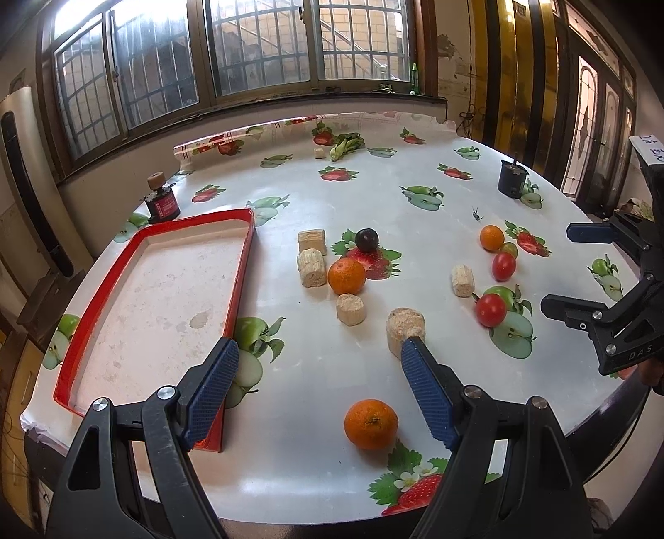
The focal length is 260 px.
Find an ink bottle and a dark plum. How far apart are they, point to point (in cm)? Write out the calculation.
Ink bottle: pixel (162, 199), depth ≈ 37.8 cm
Dark plum: pixel (367, 239), depth ≈ 28.3 cm
Difference across the image ≈ 34.3 cm
Depth difference = 37.8 − 28.3 = 9.5 cm
Distance = √(difference across the image² + depth difference²) = √(34.3² + 9.5²) = 35.6 cm
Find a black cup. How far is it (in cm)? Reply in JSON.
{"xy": [512, 178], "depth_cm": 36.6}
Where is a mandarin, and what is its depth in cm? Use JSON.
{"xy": [371, 423], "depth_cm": 13.2}
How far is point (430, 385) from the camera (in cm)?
8.2
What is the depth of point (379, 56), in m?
1.136
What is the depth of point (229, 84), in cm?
116.7
